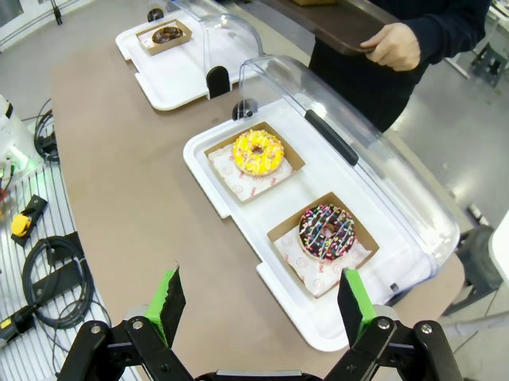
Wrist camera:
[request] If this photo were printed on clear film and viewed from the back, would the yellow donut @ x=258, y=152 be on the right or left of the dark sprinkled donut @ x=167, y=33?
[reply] Left.
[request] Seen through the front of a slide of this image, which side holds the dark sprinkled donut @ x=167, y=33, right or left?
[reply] Left.
